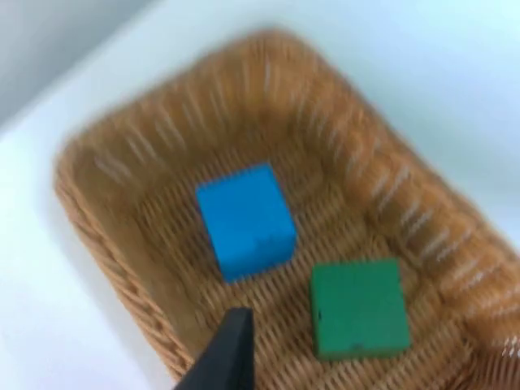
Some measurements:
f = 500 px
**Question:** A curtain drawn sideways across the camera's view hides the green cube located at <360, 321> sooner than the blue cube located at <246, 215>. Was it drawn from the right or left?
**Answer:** right

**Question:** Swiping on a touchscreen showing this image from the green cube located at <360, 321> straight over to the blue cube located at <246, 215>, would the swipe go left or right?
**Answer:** left

